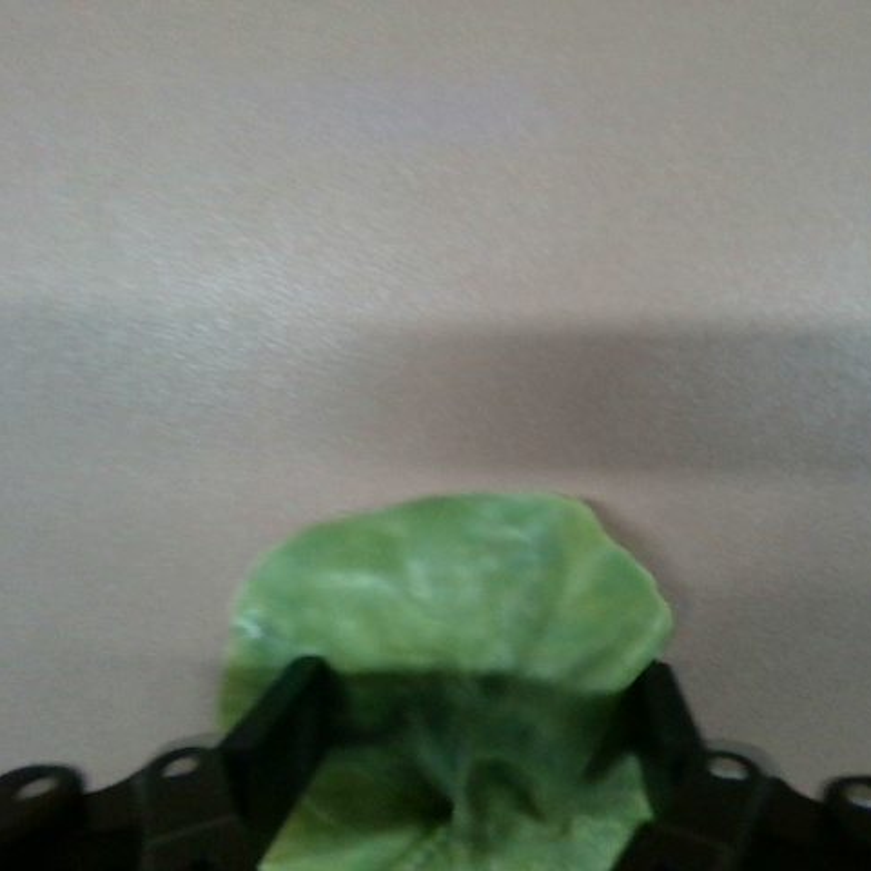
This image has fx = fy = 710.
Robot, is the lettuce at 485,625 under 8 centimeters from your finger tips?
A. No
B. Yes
B
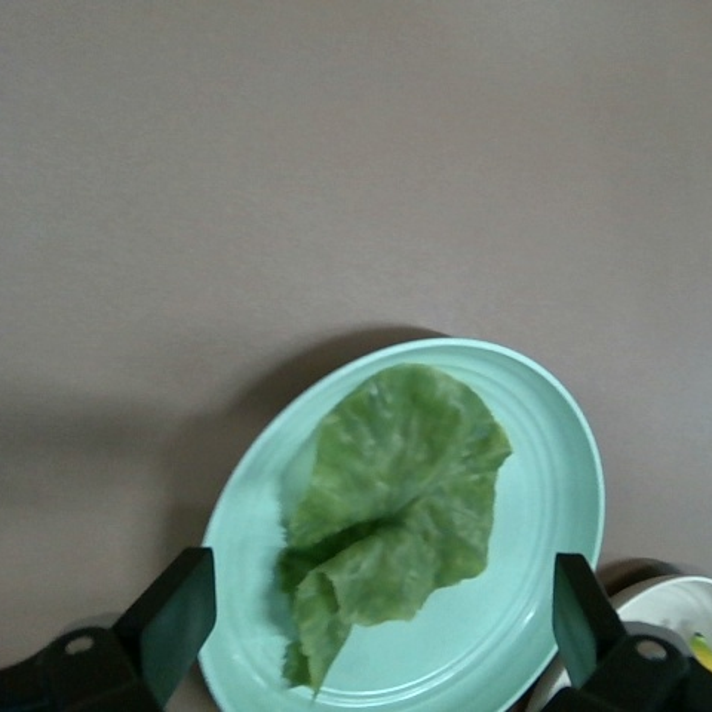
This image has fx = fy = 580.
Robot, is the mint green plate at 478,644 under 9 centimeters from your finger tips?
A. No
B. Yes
A
